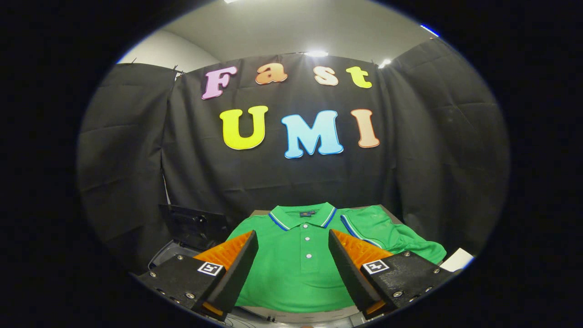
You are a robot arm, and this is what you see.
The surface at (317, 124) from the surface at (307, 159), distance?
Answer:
25.0 cm
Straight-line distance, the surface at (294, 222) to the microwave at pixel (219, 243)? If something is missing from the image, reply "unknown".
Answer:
unknown
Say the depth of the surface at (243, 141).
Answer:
87.5 cm
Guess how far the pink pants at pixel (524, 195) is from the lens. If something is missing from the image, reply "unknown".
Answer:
unknown
